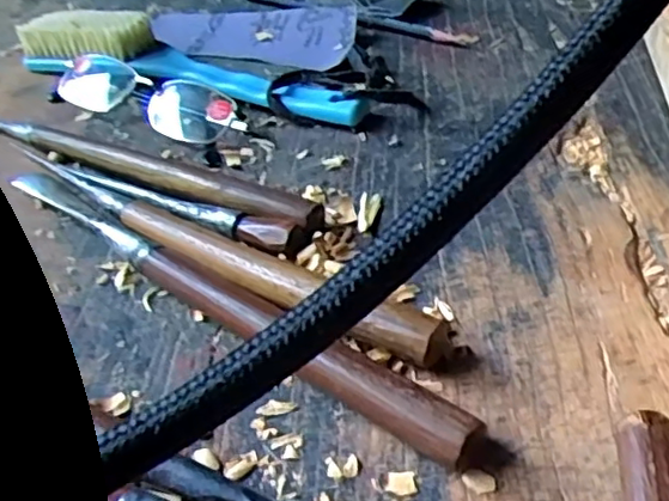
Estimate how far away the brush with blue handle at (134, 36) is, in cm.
42.2
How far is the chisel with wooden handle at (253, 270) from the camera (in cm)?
31.0
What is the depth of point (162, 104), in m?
0.403
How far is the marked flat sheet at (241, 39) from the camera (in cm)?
48.0
